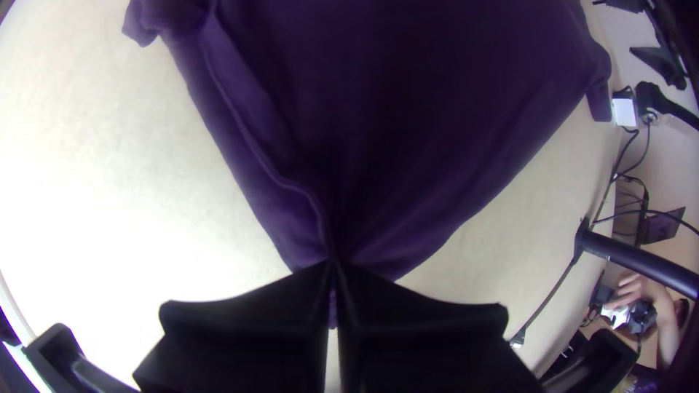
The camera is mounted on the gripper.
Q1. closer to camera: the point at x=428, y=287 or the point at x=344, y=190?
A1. point at x=344, y=190

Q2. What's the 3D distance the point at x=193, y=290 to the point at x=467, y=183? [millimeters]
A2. 171

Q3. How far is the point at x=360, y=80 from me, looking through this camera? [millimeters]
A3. 120

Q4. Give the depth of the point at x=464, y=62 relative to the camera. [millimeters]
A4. 131

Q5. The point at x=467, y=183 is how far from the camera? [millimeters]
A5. 139

